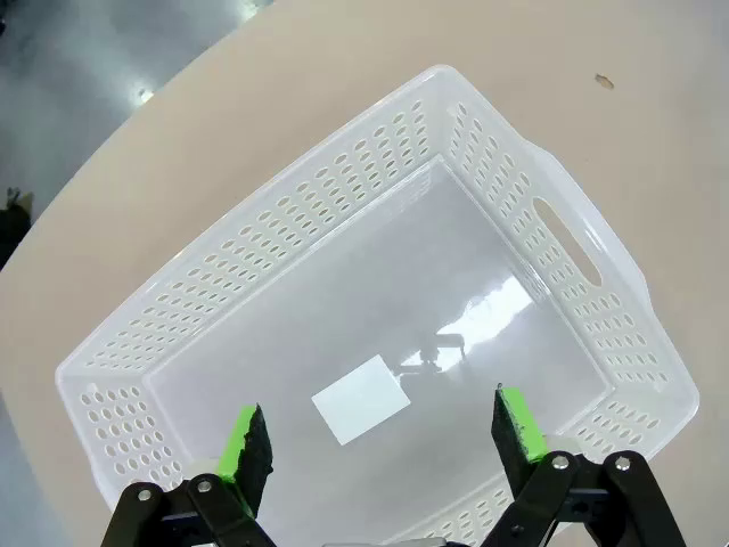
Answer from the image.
I need the image direction: is the white sticker @ <366, 396> up or down from the white lattice basket @ <401, 261> in this shot?
Answer: down
I'm curious, is the white sticker @ <366, 396> wider than 1.9 inches? Reply YES or NO.
Answer: NO.
